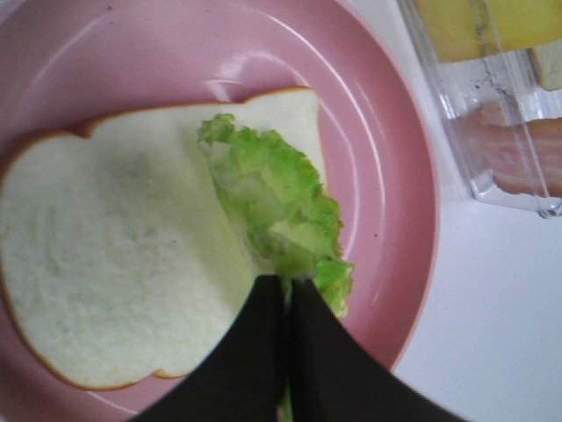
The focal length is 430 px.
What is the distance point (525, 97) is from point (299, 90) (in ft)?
0.665

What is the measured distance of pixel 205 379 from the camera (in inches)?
2.79

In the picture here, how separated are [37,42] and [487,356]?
0.313 meters

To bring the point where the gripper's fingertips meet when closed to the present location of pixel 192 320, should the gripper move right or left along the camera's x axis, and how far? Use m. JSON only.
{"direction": "left", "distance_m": 0.032}

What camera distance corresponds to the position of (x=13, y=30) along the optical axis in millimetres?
135

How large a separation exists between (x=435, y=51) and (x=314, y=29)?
0.094 meters

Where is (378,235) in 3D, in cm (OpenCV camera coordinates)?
(5.3, 2.3, 23.0)

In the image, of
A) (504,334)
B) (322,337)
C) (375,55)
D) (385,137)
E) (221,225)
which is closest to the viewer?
(322,337)

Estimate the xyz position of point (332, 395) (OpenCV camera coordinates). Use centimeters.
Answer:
(0.8, 3.0, 6.5)

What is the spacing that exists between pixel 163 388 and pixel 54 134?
0.109m

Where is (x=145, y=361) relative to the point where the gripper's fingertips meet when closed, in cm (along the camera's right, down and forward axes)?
(-4.8, 2.9, 3.5)

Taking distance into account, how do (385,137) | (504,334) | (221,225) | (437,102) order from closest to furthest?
1. (221,225)
2. (385,137)
3. (437,102)
4. (504,334)

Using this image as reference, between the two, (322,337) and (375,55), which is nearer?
(322,337)

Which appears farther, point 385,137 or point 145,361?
point 385,137

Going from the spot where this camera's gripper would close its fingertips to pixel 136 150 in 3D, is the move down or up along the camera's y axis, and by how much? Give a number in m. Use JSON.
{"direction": "up", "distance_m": 0.046}

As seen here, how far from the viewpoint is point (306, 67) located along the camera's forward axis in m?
0.205

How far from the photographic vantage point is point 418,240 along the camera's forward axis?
0.224 m

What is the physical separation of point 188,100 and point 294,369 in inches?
4.87

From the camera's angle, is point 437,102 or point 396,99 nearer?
point 396,99

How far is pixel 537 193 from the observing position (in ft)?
0.782

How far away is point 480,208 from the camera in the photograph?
0.954 feet

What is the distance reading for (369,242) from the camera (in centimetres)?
22.9

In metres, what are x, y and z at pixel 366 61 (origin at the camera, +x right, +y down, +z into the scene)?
(0.041, -0.061, 0.204)

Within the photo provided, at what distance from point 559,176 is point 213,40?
0.601ft

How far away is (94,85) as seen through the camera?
16.3 centimetres

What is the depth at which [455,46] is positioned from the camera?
0.781ft

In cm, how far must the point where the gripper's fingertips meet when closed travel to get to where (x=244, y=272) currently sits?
5.3
